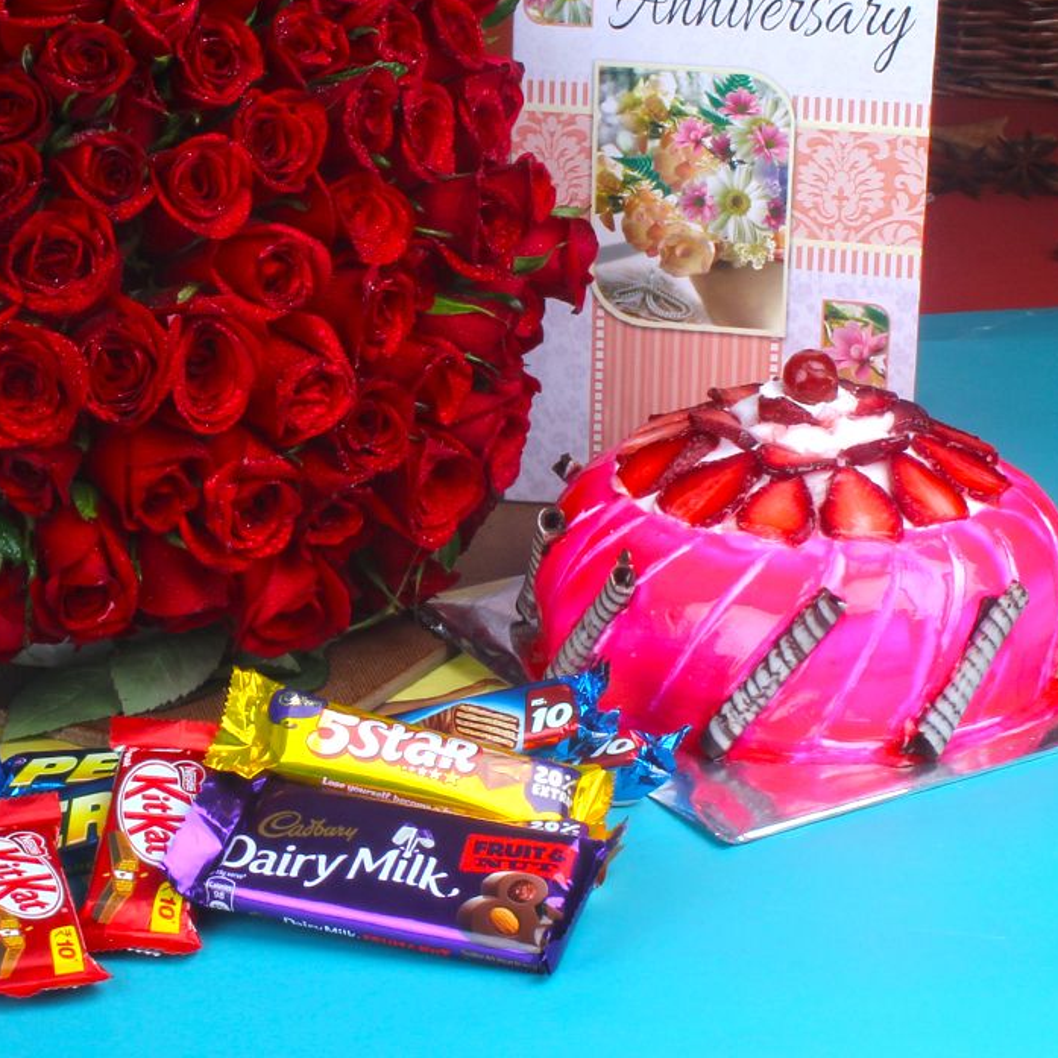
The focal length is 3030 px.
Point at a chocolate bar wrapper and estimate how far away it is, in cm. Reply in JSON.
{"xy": [386, 869], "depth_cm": 94.5}
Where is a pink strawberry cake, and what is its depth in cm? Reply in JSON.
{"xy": [814, 580], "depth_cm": 100.3}
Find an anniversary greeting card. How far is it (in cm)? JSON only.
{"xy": [726, 141], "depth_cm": 118.2}
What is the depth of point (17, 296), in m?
0.979
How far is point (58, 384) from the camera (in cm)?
97.9
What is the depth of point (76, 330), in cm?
99.3
